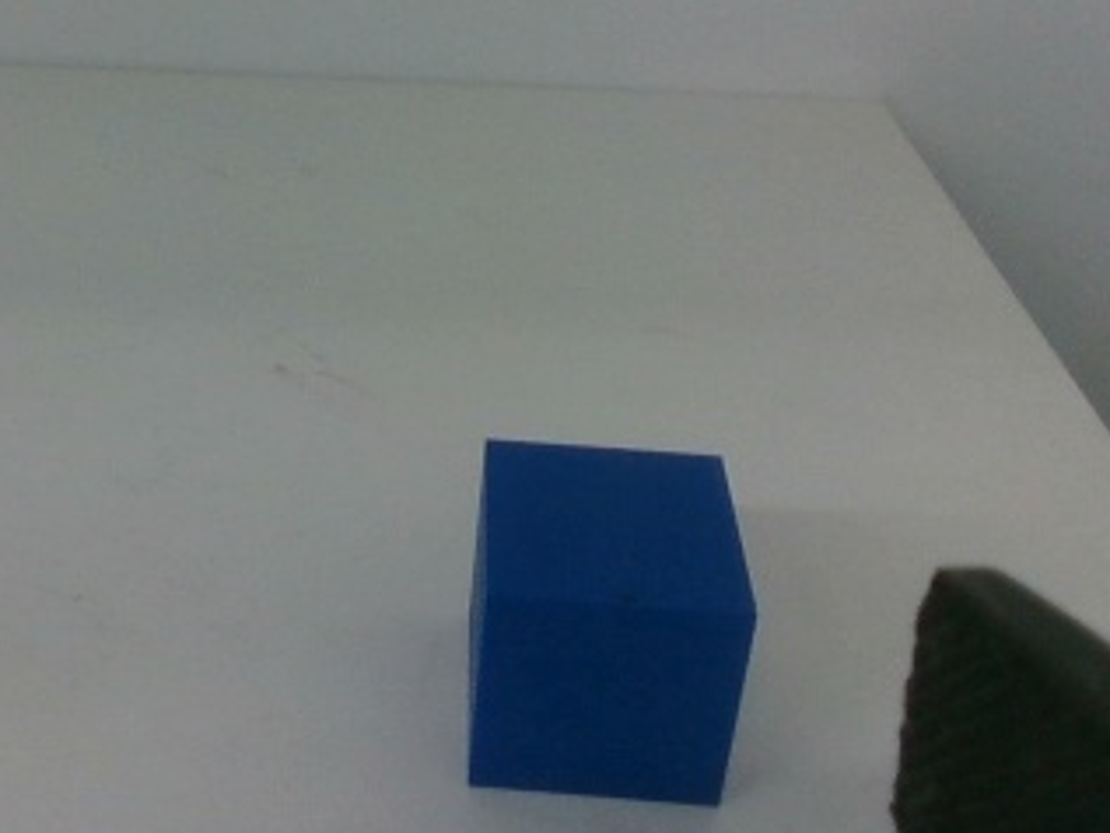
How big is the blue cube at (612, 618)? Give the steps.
Real size: about 6.8 cm
Edge pixels: (599, 795), (626, 449)
Size in the image = sqrt((626 - 599)^2 + (795 - 449)^2) = 347 px
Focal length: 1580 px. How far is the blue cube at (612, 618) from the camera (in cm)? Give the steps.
Distance from the camera = focal length * real size / size in the image = 1580 * 6.8 / 347 = 31.0 cm
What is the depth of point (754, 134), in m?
0.613
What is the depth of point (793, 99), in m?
0.648
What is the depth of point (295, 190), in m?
0.556
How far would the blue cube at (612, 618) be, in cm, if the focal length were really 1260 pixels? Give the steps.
Distance from the camera = focal length * real size / size in the image = 1260 * 6.8 / 347 = 24.7 cm
